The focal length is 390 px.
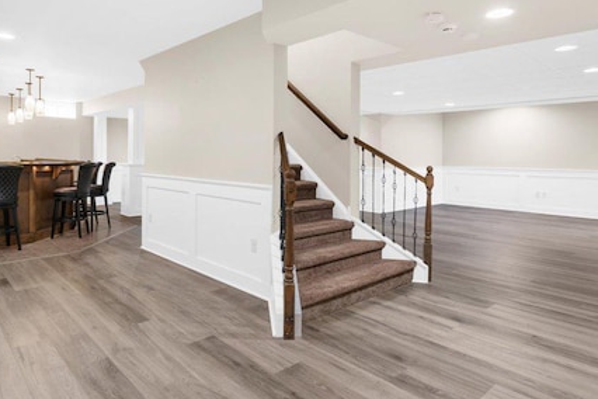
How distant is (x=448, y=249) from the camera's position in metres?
5.77

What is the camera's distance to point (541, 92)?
7.59m

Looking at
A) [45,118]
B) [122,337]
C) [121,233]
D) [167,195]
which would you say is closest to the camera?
[122,337]

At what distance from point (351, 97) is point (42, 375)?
12.2ft

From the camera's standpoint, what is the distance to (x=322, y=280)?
357cm

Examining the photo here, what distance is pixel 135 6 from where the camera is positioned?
329cm

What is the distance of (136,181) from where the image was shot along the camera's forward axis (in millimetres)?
8042

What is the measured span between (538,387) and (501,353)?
1.26ft

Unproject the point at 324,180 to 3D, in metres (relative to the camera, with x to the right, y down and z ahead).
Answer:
(0.30, -0.25, 4.74)

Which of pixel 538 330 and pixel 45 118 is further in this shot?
pixel 45 118

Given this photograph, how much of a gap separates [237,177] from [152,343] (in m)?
1.65

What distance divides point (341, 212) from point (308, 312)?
1540 mm

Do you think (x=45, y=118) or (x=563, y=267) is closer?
(x=563, y=267)

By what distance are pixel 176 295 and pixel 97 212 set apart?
4161mm

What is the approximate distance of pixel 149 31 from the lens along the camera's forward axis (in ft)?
13.0

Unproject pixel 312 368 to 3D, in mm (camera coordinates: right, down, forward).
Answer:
(69, 1007, 2485)

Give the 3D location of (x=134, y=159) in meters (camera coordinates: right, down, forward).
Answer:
(-3.56, -0.88, 8.13)

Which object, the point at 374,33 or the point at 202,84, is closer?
the point at 374,33

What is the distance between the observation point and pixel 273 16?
2938 mm

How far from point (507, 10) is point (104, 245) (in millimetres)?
5383

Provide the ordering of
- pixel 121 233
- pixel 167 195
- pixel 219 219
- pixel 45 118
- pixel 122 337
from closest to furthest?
1. pixel 122 337
2. pixel 219 219
3. pixel 167 195
4. pixel 121 233
5. pixel 45 118

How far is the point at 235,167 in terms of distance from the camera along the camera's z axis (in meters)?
3.79

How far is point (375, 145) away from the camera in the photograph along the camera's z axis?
9.76m
